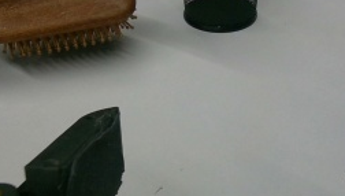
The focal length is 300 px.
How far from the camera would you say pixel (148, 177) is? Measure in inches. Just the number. 7.3
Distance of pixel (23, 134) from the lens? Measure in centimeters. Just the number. 22.5
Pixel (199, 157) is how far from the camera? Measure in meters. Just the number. 0.194
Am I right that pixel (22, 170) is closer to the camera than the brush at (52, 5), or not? Yep
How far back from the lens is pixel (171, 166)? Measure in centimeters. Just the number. 19.0
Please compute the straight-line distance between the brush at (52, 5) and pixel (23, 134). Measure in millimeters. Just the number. 108
